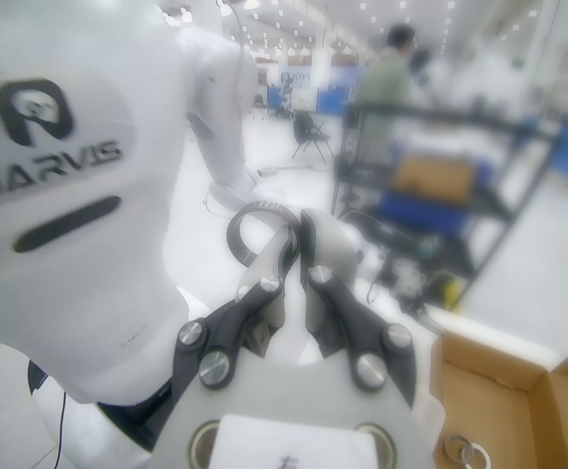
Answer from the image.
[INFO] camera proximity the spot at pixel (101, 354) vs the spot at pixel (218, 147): The spot at pixel (101, 354)
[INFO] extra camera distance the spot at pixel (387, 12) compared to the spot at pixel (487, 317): 3.46m
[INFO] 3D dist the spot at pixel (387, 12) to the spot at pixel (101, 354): 7.52m
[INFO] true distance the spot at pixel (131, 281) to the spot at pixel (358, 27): 7.47m
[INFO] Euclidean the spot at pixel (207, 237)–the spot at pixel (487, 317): 2.17m
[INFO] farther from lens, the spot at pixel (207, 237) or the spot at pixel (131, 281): The spot at pixel (207, 237)
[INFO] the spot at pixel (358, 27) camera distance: 5.23m
